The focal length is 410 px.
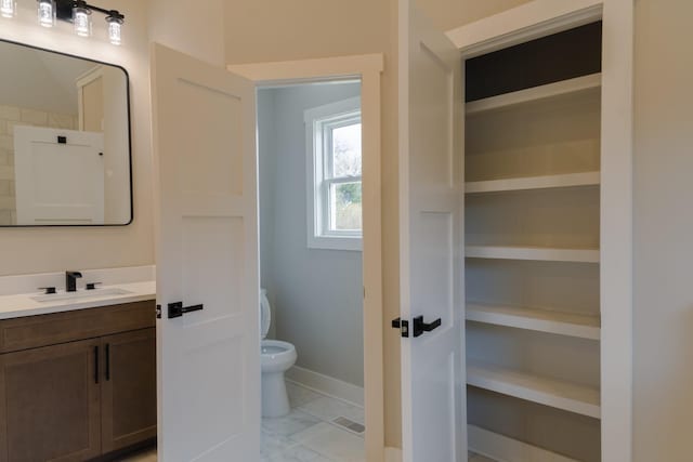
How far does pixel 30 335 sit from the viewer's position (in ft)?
6.16

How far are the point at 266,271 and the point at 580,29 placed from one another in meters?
2.74

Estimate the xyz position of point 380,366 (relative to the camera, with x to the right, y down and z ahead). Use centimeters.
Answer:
(17, 69, 208)

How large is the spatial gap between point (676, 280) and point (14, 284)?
3.07 m

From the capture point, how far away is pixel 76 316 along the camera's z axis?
200cm

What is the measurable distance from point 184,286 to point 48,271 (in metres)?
1.24

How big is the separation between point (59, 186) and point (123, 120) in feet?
1.93

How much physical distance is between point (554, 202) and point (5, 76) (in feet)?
9.90

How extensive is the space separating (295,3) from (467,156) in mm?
1240

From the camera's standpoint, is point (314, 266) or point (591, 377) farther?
point (314, 266)

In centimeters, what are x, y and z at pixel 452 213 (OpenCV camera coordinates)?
(44, -7, 169)

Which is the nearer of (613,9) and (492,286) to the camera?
(613,9)

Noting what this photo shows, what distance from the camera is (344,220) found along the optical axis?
312 centimetres

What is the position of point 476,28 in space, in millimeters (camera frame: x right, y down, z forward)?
(546, -848, 1705)

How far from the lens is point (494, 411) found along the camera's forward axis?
2.21m

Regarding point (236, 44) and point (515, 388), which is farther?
point (236, 44)

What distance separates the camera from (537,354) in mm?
2035

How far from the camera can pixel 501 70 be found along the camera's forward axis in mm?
2158

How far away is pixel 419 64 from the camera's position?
1379 mm

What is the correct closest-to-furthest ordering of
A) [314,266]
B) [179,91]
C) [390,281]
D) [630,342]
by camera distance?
[630,342]
[179,91]
[390,281]
[314,266]

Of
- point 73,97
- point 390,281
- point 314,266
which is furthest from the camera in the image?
point 314,266

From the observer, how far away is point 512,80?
212 cm

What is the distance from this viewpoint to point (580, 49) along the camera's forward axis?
1906 millimetres
